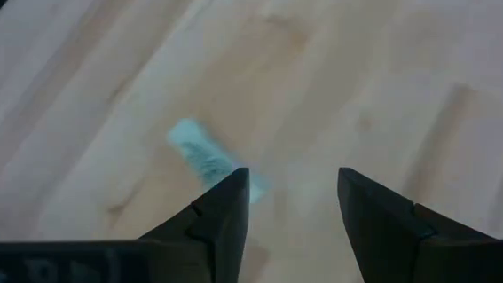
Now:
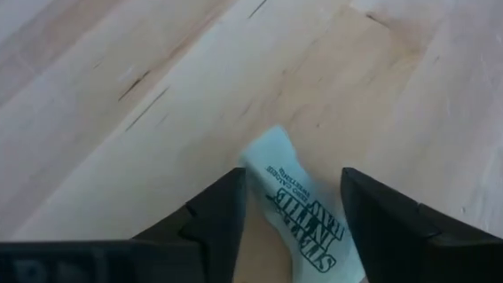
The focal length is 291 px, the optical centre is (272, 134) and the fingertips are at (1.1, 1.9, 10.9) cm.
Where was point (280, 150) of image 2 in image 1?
[191, 133]
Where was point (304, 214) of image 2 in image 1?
[208, 165]
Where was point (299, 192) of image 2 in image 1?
[205, 154]
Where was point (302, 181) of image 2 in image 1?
[210, 146]
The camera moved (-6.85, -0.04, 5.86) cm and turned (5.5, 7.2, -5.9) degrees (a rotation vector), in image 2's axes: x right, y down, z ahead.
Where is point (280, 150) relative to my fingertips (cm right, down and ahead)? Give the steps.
Match in image 1: (191, 133)
Lens distortion: small
Without the rotation = (191, 133) rotated by (-5.5, -7.2, 5.9) degrees = (149, 151)
Disparity in x = 149 - 280 = -131 px
Pixels from centre = 149 - 272 = -123 px
Depth = (focal length * move right - pixels from centre * move ahead) / disparity = (291 * (-6.85) - (-123) * 5.86) / (-131) = (-1993.35 - (-720.78)) / (-131) = -1272.57 / (-131) = 9.7 cm
Right of the camera = (x - centre x) * depth / focal length = (280 - 272) * 9.7 / 291 = 0.3 cm
Down from the camera = (y - centre y) * depth / focal length = (150 - 134) * 9.7 / 291 = 0.5 cm
From the fingertips = (right, down, depth) - fingertips = (0.3, 0.5, 9.7) - (1.1, 1.9, 10.9) = (-0.8, -1.4, -1.2) cm
Is that point where the fingertips would close? maybe
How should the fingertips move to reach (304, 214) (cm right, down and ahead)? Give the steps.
Match in image 1: (208, 165)
Lens distortion: small
Without the rotation = (208, 165) rotated by (-5.5, -7.2, 5.9) degrees = (163, 186)
Disparity in x = 163 - 304 = -141 px
Pixels from centre = 163 - 272 = -109 px
Depth = (focal length * move right - pixels from centre * move ahead) / disparity = (291 * (-6.85) - (-109) * 5.86) / (-141) = (-1993.35 - (-638.74)) / (-141) = -1354.61 / (-141) = 9.6 cm
Right of the camera = (x - centre x) * depth / focal length = (304 - 272) * 9.6 / 291 = 1.1 cm
Down from the camera = (y - centre y) * depth / focal length = (214 - 134) * 9.6 / 291 = 2.6 cm
From the fingertips = (right, down, depth) - fingertips = (1.1, 2.6, 9.6) - (1.1, 1.9, 10.9) = (0.0, 0.7, -1.3) cm
Is that point where the fingertips would close? yes
